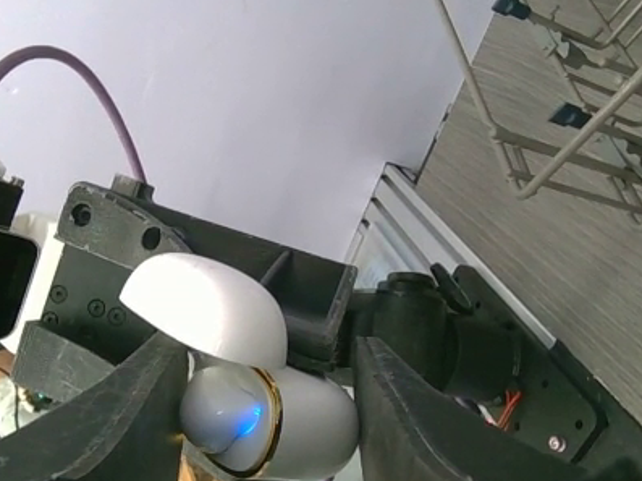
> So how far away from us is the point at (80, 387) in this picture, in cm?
The camera is 19.4 cm from the point at (80, 387).
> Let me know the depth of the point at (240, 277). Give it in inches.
Close to 4.9 in.
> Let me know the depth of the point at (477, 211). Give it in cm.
Maybe 57.0 cm.
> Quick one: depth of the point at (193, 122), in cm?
I'd estimate 65.6 cm.
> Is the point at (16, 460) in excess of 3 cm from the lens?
yes
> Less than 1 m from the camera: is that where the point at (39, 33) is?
yes
